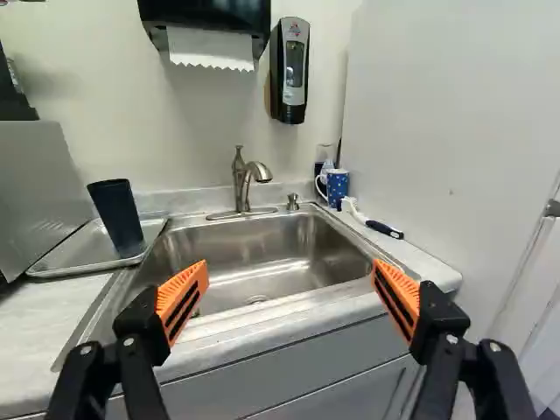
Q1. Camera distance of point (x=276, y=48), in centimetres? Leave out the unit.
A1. 65.7

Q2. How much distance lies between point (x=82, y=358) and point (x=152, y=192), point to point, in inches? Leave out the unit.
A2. 30.4

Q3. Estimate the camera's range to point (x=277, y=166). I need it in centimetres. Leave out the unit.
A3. 86.7

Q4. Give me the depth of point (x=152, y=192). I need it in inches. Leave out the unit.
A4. 29.3

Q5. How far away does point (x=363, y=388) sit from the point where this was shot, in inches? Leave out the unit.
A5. 18.6

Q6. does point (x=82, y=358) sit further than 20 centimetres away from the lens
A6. no

